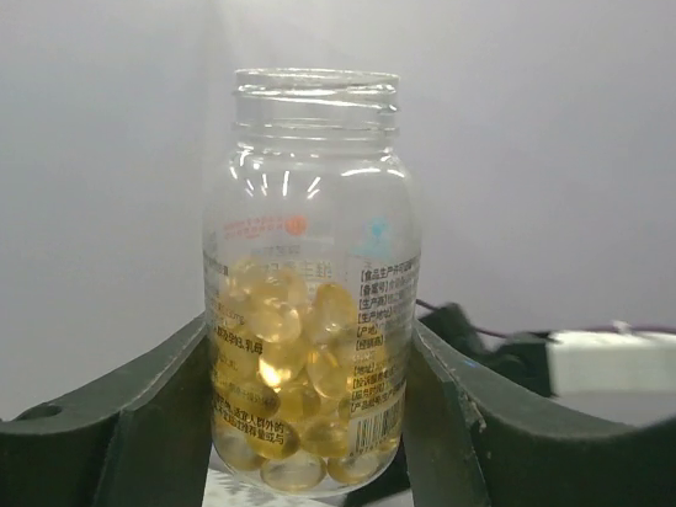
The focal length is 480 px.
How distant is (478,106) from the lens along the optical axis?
74.0 cm

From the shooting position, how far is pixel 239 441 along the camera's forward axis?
105 millimetres

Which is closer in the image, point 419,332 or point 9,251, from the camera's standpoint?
point 419,332

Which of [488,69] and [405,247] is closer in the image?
[405,247]

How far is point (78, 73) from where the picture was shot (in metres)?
0.694

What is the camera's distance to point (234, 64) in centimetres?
91.5

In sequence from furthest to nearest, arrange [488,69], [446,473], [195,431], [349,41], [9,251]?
[349,41]
[488,69]
[9,251]
[195,431]
[446,473]

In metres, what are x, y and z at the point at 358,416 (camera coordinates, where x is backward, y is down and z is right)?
(-0.104, 0.035, 0.004)

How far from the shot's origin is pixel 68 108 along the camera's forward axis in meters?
0.681

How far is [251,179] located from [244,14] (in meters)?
0.924

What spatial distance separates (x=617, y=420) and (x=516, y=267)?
0.264 metres

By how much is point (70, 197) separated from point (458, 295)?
60.8 centimetres

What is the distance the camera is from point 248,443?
0.104 meters

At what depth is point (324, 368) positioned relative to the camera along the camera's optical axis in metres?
0.100

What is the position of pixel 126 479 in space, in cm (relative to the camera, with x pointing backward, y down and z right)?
(-6.9, 3.3, -3.1)

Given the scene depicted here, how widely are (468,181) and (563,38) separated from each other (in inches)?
9.00

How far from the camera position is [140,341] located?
0.837 metres

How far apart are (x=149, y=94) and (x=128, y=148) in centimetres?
11.0

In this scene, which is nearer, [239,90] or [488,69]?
[239,90]

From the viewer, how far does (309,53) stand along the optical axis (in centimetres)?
85.0

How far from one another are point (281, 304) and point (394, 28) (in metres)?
0.787

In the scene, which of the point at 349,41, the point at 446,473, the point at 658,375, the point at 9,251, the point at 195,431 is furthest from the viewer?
the point at 349,41

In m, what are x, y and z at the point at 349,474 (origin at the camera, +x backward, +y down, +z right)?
(-0.107, 0.049, 0.002)
